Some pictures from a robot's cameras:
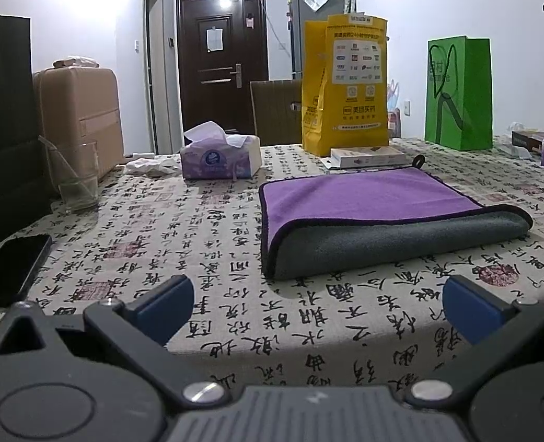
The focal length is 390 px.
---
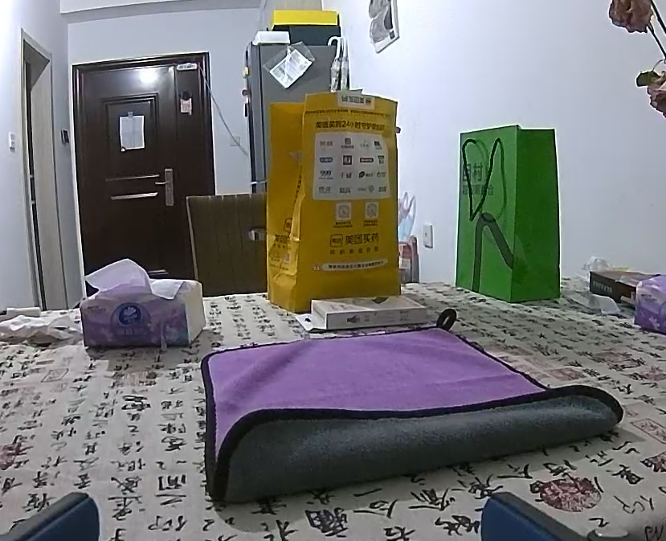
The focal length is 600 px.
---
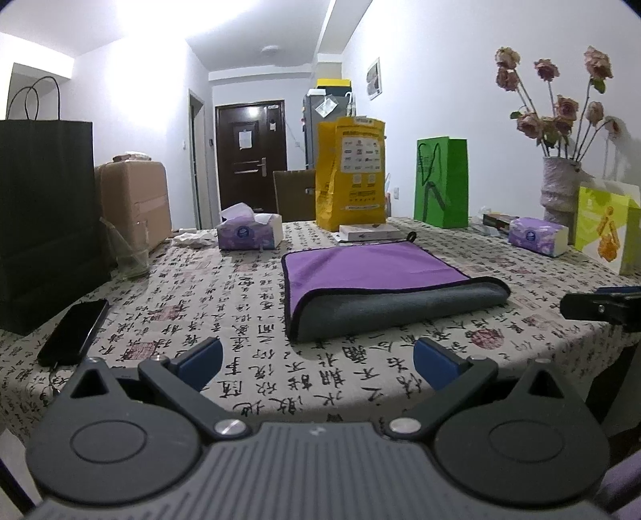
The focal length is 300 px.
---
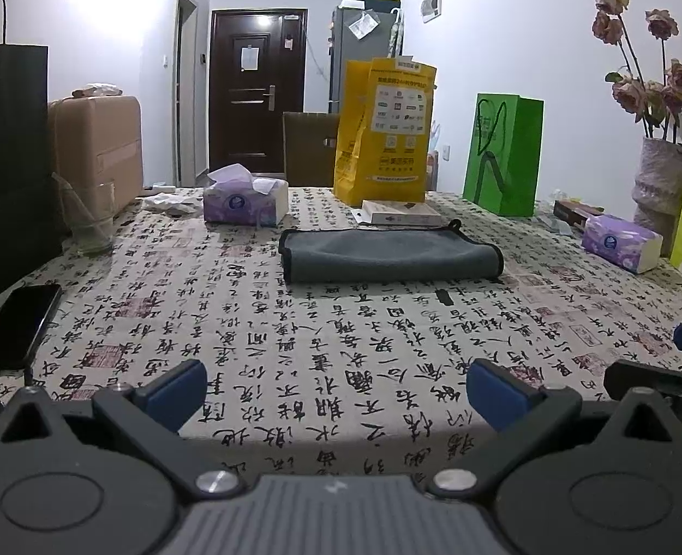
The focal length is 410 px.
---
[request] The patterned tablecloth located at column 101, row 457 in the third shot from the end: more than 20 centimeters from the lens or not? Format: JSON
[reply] {"value": true}
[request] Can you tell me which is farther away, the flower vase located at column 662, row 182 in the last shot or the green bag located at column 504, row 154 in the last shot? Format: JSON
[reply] {"value": "green bag"}
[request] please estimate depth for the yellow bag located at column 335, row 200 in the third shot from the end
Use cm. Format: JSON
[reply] {"value_cm": 82.7}
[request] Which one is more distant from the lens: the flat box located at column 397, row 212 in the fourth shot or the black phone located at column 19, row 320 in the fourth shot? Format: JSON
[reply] {"value": "flat box"}
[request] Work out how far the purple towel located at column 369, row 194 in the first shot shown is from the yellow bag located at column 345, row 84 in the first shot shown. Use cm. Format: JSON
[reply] {"value_cm": 32.8}
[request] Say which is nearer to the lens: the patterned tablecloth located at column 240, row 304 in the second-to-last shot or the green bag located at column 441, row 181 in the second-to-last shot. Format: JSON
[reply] {"value": "patterned tablecloth"}
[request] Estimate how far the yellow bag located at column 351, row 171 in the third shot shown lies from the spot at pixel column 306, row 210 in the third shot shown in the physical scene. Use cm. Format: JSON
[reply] {"value_cm": 77.2}
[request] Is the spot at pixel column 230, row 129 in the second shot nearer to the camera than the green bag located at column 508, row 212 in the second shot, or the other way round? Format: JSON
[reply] {"value": "green bag located at column 508, row 212 in the second shot"}
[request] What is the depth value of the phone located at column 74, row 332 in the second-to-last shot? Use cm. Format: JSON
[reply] {"value_cm": 28.4}
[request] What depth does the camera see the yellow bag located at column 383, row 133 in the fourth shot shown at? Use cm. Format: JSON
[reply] {"value_cm": 75.9}
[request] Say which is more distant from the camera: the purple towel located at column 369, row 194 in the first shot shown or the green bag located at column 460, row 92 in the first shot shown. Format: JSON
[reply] {"value": "green bag"}
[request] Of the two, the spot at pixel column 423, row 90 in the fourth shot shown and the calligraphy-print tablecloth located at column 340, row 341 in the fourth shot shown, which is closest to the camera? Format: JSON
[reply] {"value": "calligraphy-print tablecloth located at column 340, row 341 in the fourth shot shown"}
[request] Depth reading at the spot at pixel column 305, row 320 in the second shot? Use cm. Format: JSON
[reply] {"value_cm": 78.5}
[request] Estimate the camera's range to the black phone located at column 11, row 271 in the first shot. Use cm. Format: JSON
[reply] {"value_cm": 36.2}
